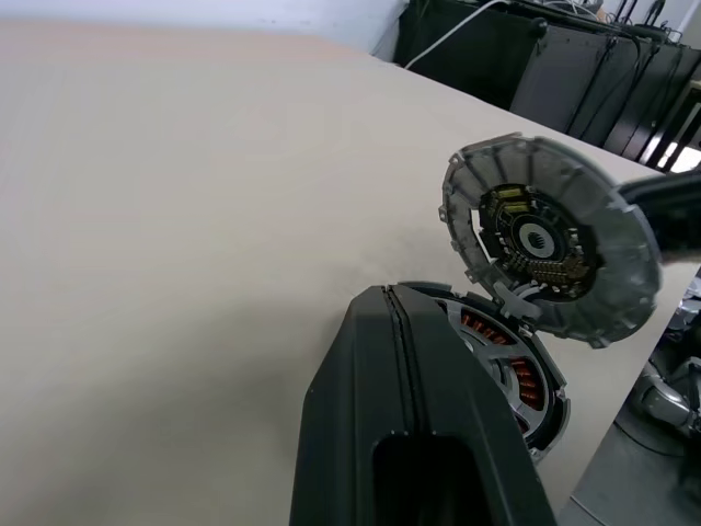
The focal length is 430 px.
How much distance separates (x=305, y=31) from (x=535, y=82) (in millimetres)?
485

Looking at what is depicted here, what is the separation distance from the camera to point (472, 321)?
0.18 metres

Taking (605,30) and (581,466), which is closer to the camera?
(581,466)

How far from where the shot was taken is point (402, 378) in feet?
0.21

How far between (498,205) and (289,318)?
11.1 centimetres

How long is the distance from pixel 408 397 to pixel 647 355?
0.763ft

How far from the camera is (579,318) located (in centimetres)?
14.5

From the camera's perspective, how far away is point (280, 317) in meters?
0.21

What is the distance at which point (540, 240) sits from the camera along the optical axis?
14.7 cm

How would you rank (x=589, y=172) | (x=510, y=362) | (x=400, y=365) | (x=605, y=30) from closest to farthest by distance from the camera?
(x=400, y=365), (x=589, y=172), (x=510, y=362), (x=605, y=30)

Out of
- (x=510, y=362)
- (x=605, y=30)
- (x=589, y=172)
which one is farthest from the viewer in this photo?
(x=605, y=30)

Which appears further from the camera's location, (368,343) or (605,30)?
(605,30)

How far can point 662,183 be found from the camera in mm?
142

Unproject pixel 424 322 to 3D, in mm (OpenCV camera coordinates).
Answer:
(13, 10, 77)

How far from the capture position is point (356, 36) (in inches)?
36.65

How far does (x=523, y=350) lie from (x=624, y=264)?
0.06 meters

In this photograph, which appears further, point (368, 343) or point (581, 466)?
point (581, 466)

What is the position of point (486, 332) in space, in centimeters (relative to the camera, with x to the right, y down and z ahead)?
(5.4, 2.7, 17.4)

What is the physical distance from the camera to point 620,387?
211 mm

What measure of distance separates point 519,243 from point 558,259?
0.01 meters

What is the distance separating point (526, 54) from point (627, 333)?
0.90 meters

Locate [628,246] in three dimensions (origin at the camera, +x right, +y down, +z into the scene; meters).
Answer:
(0.078, -0.006, 0.121)

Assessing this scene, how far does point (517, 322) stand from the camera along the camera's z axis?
6.80 inches
